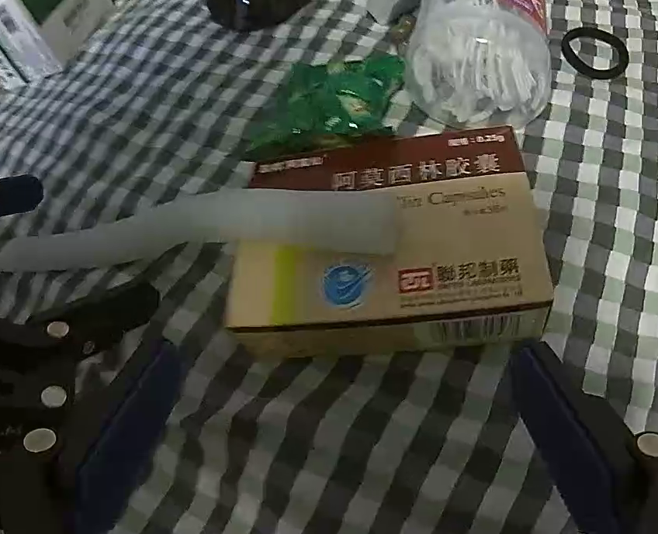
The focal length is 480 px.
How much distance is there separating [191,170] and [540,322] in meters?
0.17

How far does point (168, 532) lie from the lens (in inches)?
5.86

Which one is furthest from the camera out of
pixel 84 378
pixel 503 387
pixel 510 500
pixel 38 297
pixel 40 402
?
pixel 38 297

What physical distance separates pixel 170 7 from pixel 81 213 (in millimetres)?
183

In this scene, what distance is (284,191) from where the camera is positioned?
16.6 centimetres

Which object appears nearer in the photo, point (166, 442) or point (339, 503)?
point (339, 503)

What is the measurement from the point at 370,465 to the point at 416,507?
0.067ft

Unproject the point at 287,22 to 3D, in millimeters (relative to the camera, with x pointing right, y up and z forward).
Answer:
(-27, 151, 270)

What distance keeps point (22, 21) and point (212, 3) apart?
14.4cm

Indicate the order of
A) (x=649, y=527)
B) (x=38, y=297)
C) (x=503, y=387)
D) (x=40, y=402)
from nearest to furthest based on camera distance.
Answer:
(x=649, y=527) < (x=40, y=402) < (x=503, y=387) < (x=38, y=297)

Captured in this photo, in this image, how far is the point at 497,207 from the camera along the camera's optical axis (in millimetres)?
149

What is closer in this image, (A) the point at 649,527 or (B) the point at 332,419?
(A) the point at 649,527

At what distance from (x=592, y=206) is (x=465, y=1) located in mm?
102

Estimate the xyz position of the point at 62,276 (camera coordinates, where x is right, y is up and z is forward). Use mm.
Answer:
(-129, -7, 207)

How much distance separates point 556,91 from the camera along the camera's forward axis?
0.20m

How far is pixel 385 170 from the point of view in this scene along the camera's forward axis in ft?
0.55

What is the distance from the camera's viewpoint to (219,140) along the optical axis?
232mm

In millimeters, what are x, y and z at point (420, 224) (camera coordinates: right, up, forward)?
(30, 14, 153)

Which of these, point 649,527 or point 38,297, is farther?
point 38,297

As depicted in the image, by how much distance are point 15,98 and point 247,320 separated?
30.2cm

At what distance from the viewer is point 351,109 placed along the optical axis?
0.18 meters

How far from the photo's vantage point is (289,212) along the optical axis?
159 millimetres

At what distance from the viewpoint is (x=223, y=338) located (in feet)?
0.59
